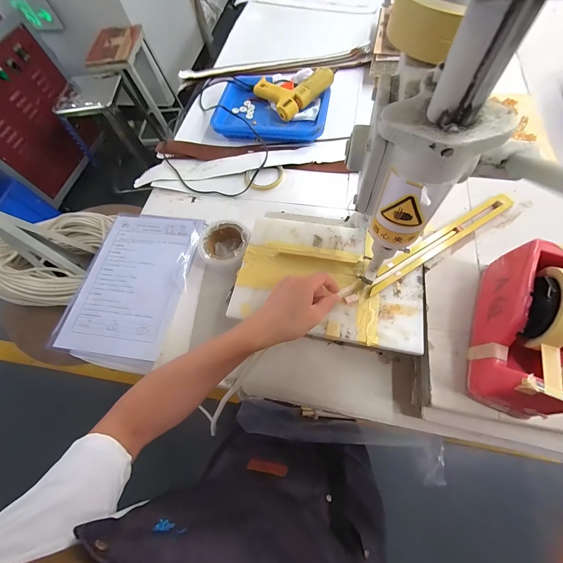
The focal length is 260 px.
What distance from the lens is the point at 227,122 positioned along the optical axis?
66.3 cm

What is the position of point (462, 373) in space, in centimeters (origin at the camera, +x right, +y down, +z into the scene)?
(24.3, 12.3, 35.2)

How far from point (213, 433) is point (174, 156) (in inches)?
27.07

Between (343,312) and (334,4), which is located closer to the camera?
(343,312)

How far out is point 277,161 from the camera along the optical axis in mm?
597

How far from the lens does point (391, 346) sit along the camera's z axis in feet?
1.244

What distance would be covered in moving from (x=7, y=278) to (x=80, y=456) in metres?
0.711

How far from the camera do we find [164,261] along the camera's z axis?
0.540 meters

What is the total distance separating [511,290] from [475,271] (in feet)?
0.303

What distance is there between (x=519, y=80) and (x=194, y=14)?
198.9 cm

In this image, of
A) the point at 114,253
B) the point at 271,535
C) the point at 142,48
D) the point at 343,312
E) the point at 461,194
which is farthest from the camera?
the point at 142,48

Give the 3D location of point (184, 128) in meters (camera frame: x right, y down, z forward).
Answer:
(-0.260, -0.411, 0.684)

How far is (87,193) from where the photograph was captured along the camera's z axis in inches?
58.50

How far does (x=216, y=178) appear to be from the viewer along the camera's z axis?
0.613 m

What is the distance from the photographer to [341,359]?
17.38 inches

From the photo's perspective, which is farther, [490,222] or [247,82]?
[247,82]

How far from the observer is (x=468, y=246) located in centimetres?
42.5

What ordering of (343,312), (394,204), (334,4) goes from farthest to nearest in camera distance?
(334,4) → (343,312) → (394,204)

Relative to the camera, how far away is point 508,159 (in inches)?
8.88

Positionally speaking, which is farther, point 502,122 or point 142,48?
point 142,48

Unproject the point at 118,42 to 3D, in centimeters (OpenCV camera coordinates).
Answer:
(-76.3, -112.0, 118.6)

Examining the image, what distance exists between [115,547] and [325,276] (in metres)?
0.342

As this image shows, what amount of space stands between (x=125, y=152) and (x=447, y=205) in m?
1.775
